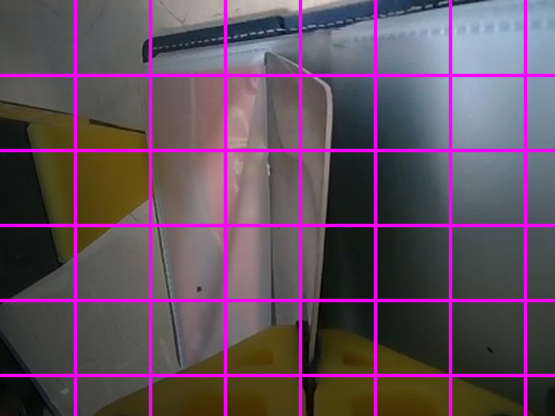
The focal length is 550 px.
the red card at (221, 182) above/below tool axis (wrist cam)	up 0.7 cm
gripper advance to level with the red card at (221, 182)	5.0 cm
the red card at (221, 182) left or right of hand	left
